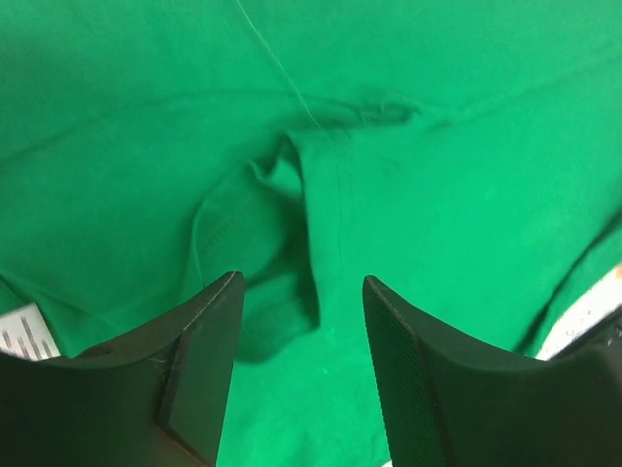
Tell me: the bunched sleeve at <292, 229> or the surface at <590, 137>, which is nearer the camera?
the bunched sleeve at <292, 229>
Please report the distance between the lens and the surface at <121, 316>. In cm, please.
16.3 centimeters
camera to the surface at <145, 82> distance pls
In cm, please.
13.2 centimeters
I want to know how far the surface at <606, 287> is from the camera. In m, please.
0.420 meters
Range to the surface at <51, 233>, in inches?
5.4 inches
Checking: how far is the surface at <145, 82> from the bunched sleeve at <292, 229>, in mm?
91 millimeters
